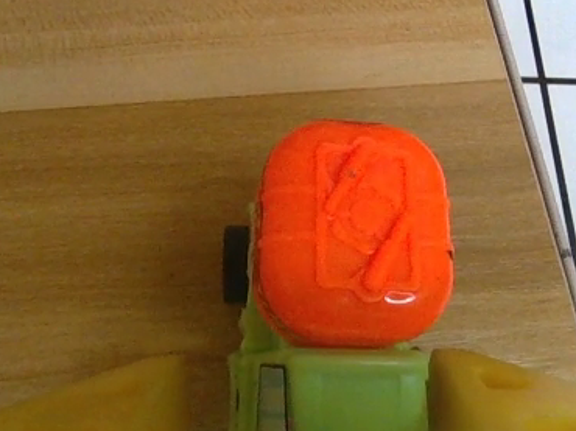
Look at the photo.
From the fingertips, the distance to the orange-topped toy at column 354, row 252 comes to 30 millimetres.
